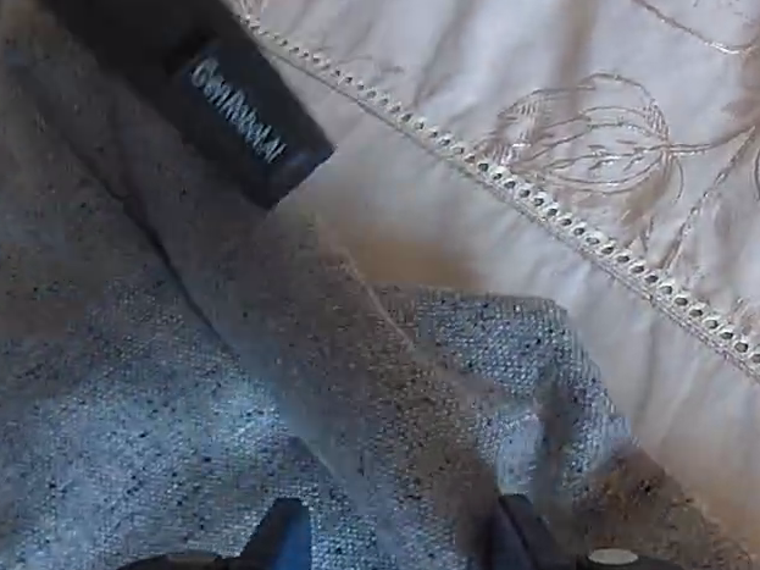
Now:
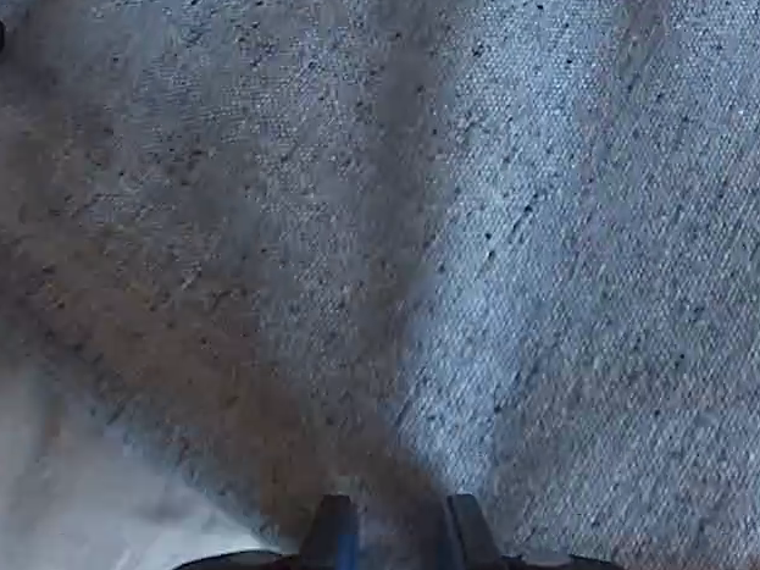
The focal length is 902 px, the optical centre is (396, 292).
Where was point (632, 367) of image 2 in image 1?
out of view
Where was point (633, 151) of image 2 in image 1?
out of view
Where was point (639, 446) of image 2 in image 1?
out of view
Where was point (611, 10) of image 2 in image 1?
out of view
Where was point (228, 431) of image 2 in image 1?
out of view
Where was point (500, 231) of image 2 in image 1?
out of view
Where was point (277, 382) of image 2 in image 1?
out of view
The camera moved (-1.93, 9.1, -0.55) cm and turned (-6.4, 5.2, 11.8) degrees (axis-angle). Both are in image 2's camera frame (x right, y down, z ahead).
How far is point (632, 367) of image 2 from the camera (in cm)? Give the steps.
Match in image 1: out of view, so can't triangulate
Depth ~ 13.7 cm
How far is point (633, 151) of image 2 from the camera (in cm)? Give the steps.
Match in image 1: out of view, so can't triangulate
Depth ~ 14.6 cm
